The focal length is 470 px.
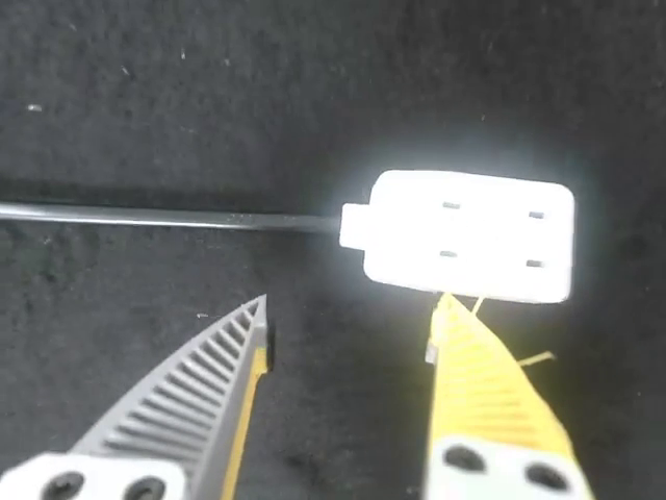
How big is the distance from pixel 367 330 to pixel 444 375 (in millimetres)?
54

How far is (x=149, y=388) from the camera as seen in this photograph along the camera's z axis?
9.1 cm

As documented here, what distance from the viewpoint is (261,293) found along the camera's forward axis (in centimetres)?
14.8

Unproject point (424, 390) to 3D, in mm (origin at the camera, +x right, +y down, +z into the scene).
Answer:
(34, 49, 157)

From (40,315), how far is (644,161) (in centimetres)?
19.0

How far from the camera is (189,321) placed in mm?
149

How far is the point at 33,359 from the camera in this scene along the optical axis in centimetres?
14.8

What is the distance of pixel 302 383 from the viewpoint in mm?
155

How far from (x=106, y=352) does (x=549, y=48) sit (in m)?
0.161

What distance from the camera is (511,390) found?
93 millimetres

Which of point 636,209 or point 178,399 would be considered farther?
point 636,209

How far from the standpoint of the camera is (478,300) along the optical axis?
0.149 meters

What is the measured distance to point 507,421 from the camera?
8.6 centimetres

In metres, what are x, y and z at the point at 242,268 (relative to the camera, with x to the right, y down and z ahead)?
(-0.024, 0.008, 0.146)

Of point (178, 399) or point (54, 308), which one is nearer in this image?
point (178, 399)

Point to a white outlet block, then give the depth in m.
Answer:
(468, 235), 0.129 m

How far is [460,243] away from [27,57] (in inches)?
5.08
